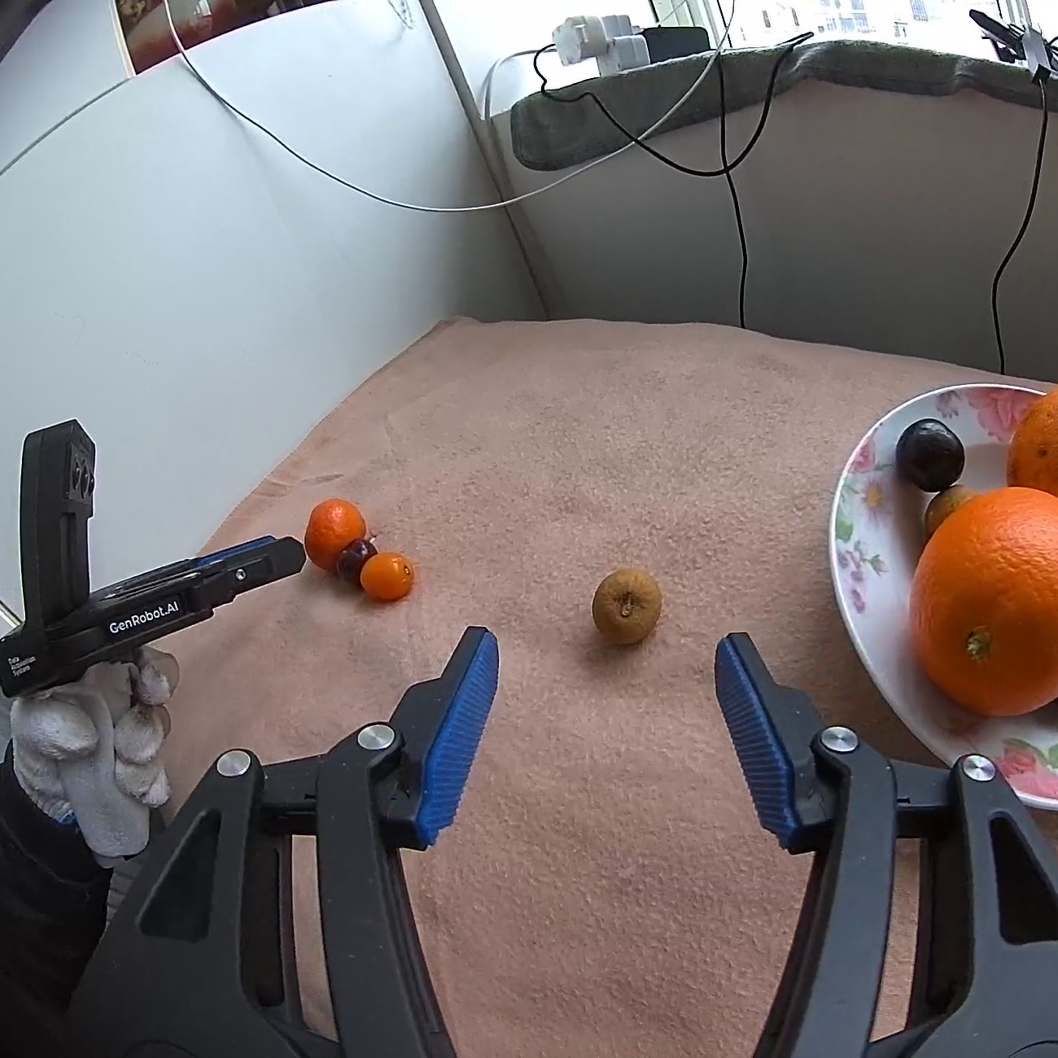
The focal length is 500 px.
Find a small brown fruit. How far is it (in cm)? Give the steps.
Location: (627, 601)
Endpoints: (626, 568), (626, 644)
Span in the image = 644 - 568 = 76 px
Physical span ~ 2.8 cm
Depth = focal length * physical span / span in the image = 500 * 2.8 / 76 = 18.4 cm
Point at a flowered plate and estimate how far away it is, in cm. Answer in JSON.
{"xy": [880, 538], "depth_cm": 15.9}
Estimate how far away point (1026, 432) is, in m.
0.134
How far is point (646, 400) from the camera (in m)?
0.280
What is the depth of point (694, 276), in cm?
43.5
